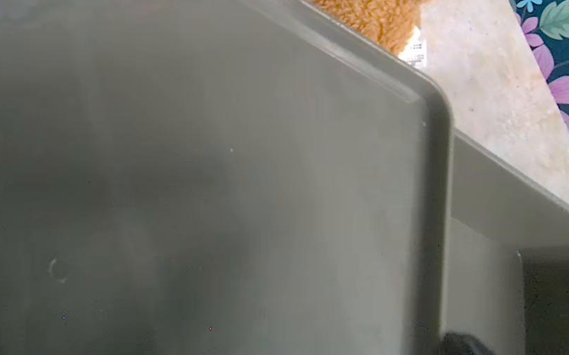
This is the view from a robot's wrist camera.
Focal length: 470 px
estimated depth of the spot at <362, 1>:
295 millimeters
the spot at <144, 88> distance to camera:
120 millimeters
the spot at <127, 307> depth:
109 millimeters
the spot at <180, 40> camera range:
128 millimeters
